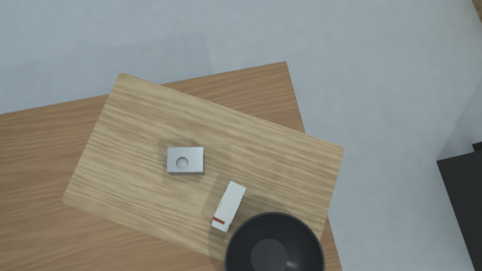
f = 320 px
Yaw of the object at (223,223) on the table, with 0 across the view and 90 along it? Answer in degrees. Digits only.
66
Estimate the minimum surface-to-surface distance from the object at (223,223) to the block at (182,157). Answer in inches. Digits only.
2
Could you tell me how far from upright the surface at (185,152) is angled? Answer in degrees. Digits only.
90
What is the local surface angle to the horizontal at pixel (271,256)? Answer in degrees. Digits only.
0
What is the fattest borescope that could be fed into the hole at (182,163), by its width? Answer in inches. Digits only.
1
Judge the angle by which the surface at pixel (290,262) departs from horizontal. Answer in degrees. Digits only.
32
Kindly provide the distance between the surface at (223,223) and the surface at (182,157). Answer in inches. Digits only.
7
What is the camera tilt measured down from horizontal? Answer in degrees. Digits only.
76
